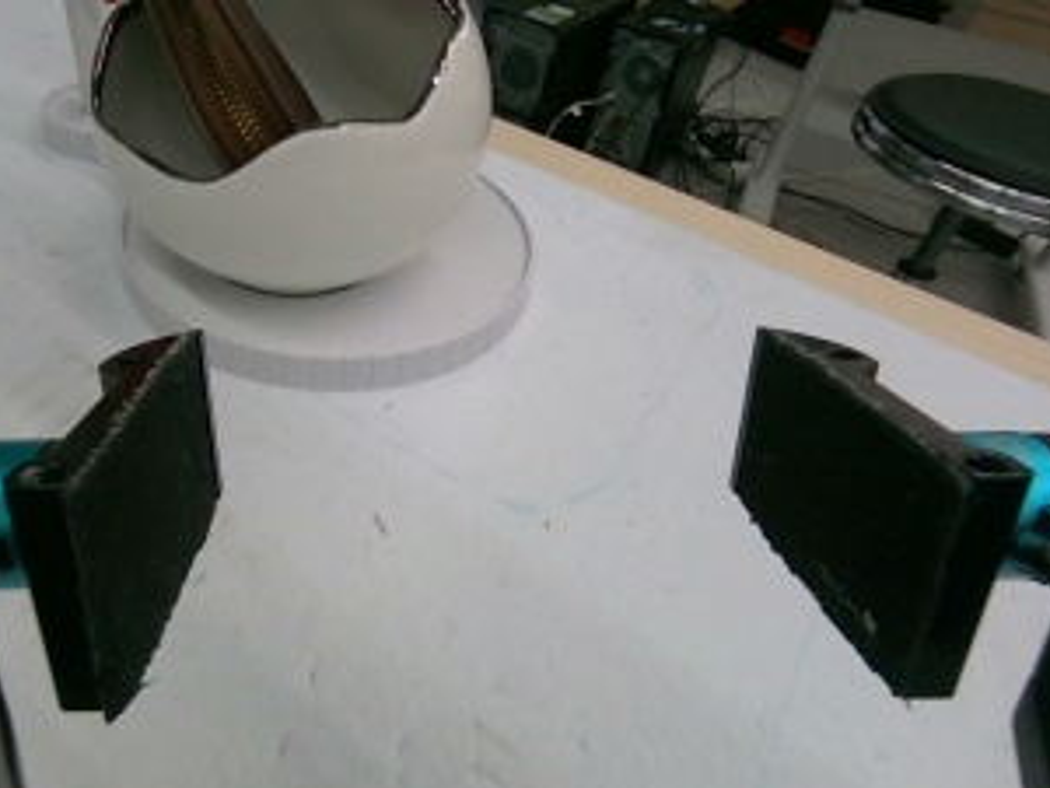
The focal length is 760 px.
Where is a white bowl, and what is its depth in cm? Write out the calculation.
Pixel: (299, 222)
Edges: (99, 147), (481, 147)
Span in the image = 481 - 99 = 382 px
True span: about 12.0 cm
Depth = focal length * true span / span in the image = 760 * 12.0 / 382 = 23.9 cm
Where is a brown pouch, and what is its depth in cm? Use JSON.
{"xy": [250, 96], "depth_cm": 27.3}
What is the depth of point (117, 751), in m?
0.176
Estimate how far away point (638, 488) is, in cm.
24.8
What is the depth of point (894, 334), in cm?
32.4
